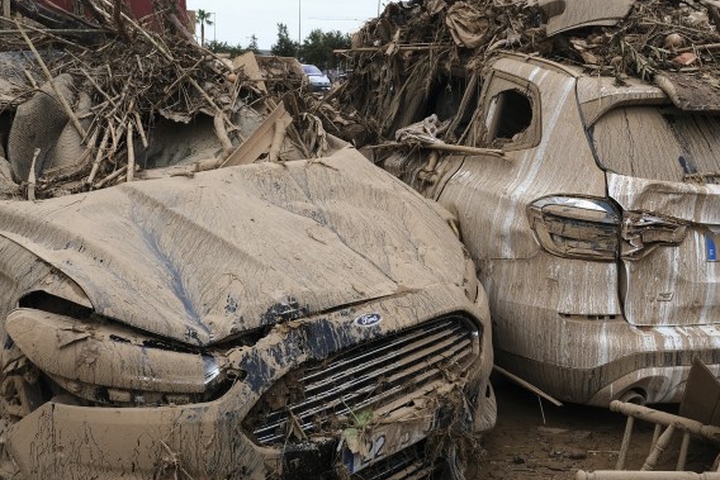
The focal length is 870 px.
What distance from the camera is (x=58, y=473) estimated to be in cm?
277

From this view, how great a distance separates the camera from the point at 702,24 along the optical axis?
16.1 feet

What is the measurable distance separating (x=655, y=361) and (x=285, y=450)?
1747mm

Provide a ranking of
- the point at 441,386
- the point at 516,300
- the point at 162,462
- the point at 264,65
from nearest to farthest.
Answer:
the point at 162,462 → the point at 441,386 → the point at 516,300 → the point at 264,65

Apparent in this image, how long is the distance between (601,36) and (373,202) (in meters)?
1.65

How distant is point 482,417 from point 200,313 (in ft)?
4.20

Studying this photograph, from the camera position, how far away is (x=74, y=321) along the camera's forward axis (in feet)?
9.29

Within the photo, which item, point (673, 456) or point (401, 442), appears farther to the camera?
point (673, 456)

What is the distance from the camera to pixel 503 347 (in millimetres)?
3988

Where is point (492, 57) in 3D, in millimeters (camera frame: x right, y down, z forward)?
(756, -1041, 4969)

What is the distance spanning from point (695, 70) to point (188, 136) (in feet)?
8.43

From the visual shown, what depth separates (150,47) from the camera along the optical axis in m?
4.80

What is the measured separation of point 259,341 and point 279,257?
1.57ft

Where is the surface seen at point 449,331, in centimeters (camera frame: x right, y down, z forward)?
(34, 35, 332)

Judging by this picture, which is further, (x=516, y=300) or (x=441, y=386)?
(x=516, y=300)

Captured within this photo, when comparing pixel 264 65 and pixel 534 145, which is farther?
pixel 264 65

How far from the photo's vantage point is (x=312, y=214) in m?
3.71

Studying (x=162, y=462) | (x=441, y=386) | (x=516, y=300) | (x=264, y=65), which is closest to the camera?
(x=162, y=462)

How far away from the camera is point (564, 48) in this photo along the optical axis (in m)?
4.75

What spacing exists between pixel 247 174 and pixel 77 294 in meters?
1.25

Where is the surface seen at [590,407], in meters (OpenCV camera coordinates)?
(1.12, 0.81, 4.24)

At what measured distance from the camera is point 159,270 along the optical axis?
10.1 feet

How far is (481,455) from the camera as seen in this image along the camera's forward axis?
345 cm
